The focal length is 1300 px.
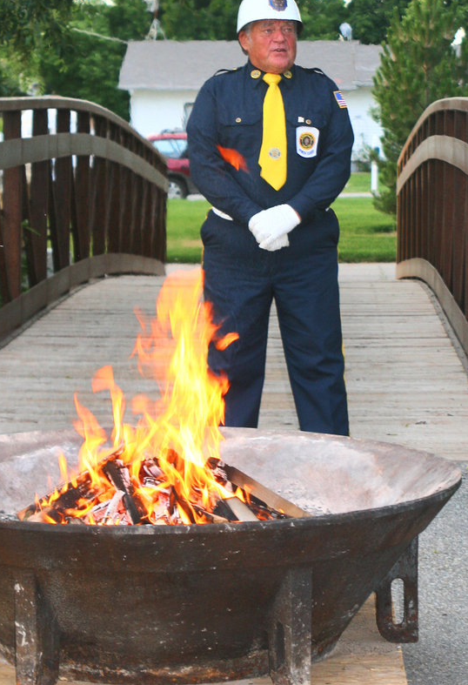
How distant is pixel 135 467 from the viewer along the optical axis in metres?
3.06

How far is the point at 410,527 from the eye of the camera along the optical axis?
9.26ft

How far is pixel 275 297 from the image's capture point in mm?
4565

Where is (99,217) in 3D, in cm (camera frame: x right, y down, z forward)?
(-113, -105, 1084)

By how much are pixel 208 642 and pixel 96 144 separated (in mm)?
7527

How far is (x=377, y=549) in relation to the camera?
9.13 ft

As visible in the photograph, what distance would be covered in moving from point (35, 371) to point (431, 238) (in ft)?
13.3

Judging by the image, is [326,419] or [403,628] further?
[326,419]

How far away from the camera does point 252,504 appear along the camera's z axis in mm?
2994

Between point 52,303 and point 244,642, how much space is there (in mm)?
6287

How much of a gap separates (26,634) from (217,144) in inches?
89.0

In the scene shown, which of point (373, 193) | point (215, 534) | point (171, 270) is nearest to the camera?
point (215, 534)

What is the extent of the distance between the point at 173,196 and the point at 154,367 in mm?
25016

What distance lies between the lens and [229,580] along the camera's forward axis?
8.71ft

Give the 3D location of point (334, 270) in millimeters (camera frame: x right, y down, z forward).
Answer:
(354, -254, 4572)

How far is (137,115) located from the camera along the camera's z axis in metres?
46.4

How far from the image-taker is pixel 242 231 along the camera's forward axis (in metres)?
4.44

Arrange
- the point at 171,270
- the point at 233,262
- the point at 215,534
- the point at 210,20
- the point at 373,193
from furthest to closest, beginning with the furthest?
1. the point at 210,20
2. the point at 373,193
3. the point at 171,270
4. the point at 233,262
5. the point at 215,534

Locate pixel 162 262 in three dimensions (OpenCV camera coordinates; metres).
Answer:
(-0.84, -0.94, 15.17)

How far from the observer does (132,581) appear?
2630 mm

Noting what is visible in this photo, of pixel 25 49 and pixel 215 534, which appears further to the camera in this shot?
pixel 25 49

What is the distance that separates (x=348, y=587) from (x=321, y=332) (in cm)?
176

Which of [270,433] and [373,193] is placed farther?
[373,193]
